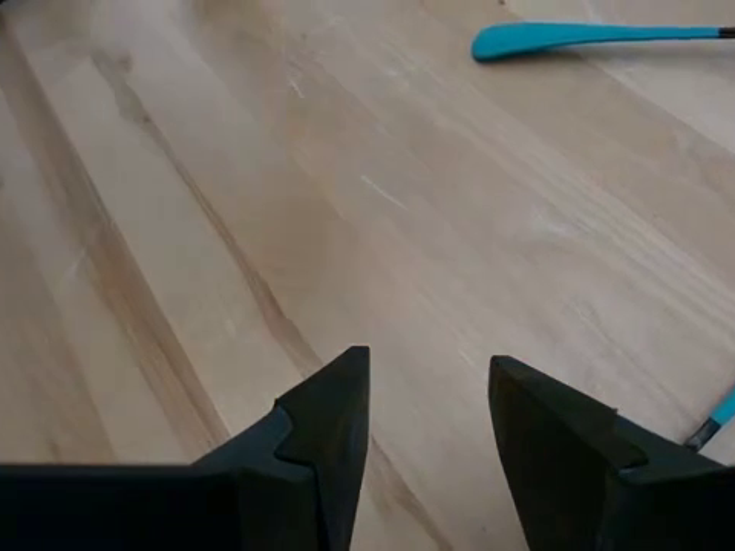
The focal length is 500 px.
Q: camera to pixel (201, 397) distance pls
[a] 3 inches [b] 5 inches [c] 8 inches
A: c
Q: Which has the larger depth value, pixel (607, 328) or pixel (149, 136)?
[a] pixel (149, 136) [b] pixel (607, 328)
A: a
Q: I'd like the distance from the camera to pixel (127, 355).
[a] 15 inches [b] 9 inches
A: b
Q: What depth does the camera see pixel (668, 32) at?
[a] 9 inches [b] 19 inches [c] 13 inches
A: a
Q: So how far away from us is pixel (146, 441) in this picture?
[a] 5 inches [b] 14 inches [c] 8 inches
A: c
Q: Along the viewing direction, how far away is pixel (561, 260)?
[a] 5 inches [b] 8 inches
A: b
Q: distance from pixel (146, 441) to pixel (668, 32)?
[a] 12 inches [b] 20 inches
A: a
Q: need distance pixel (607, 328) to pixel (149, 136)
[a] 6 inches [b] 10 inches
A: b
